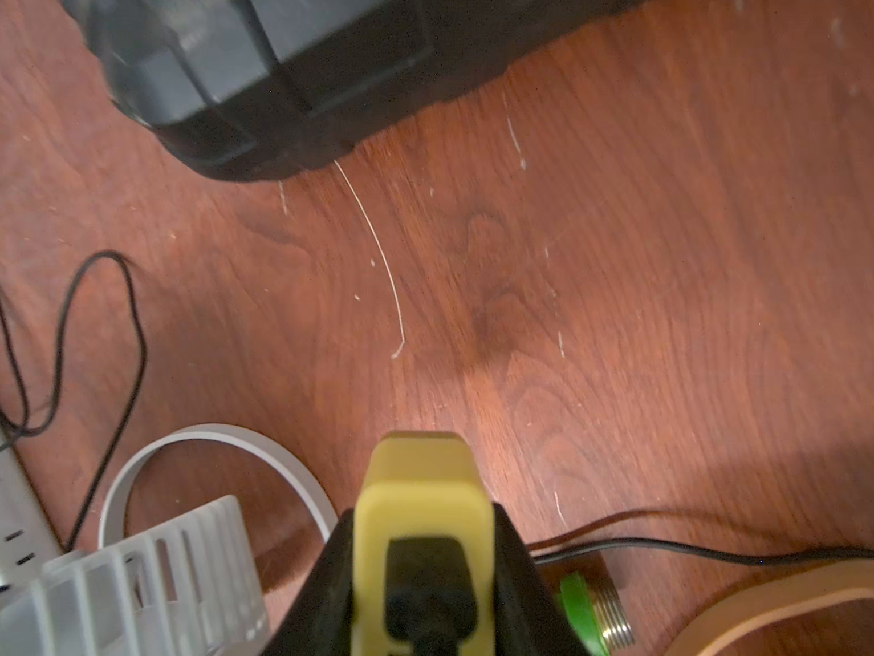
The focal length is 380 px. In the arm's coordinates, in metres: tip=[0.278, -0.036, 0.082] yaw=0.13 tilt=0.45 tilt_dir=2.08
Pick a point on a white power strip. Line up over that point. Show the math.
White power strip: pixel (0, 537)
Spot straight below the gripper: (433, 533)
Offset right in the picture ≈ -0.228 m
Offset up in the picture ≈ -0.059 m
Picture right, in the arm's axes = (cos(yaw), sin(yaw)) = (cos(0.13), sin(0.13)) = (0.992, 0.130)
Picture up, in the arm's axes = (-sin(yaw), cos(yaw)) = (-0.130, 0.992)
Move = offset right × picture right + offset up × picture up = -0.228 × (0.992, 0.130) + (-0.059) × (-0.130, 0.992) = (-0.219, -0.088) m
Target = tip + move = (0.278, -0.036) + (-0.219, -0.088) = (0.059, -0.124) m
Length of the move = √((-0.219)² + (-0.088)²) = 0.236 m
Lined up to begin with (within 0.02 m)? 0.236 ≥ 0.02, so no
